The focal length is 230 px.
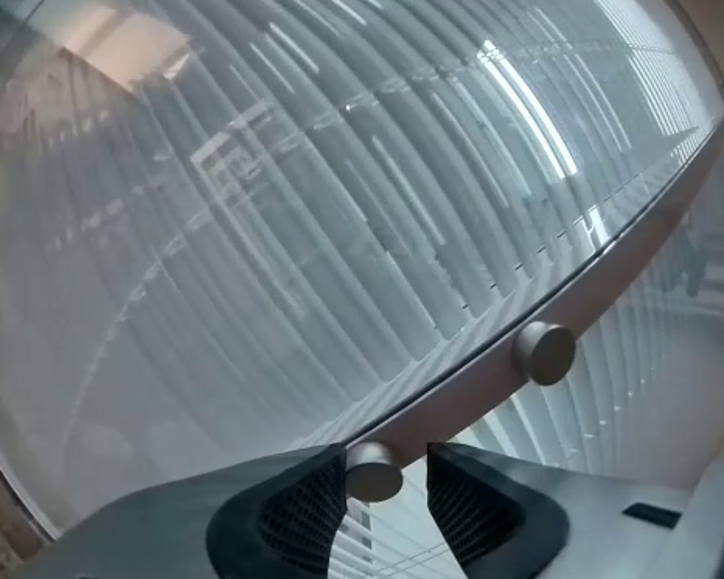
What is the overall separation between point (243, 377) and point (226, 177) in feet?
0.413

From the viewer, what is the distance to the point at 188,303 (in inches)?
5.22

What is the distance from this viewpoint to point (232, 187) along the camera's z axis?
0.135 meters

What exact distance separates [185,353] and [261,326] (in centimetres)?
5.6

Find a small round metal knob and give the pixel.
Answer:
(372,478)

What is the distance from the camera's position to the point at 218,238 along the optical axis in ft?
0.444

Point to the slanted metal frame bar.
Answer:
(606, 270)

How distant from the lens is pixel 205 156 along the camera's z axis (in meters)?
0.131

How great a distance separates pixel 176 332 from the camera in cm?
13.1

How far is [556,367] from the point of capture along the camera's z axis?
0.086m

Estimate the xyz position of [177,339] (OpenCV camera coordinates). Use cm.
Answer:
(-11.9, 2.7, 13.1)

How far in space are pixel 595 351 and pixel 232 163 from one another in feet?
0.985

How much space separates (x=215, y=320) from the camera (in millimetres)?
136

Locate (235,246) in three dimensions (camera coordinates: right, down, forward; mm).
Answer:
(-76, -28, 137)

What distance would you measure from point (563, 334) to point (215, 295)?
7.56 inches

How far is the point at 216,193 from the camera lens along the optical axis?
5.27 inches
